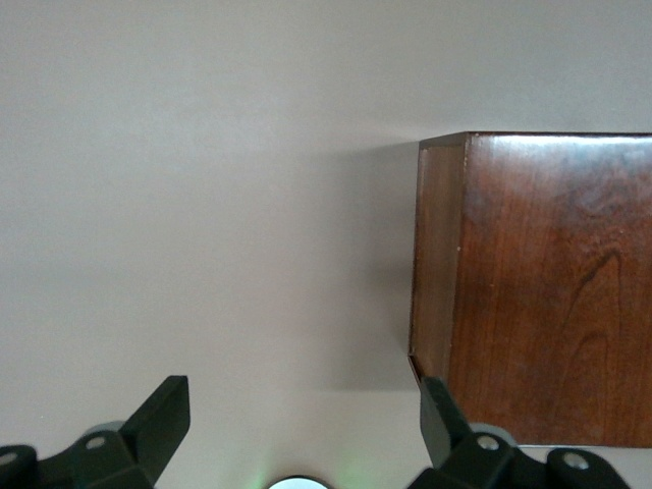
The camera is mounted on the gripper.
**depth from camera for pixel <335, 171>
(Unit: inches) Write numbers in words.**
twenty-three inches

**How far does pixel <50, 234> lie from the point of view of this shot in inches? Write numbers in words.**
twenty-four inches

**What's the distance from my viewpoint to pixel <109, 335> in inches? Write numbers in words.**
twenty-five inches

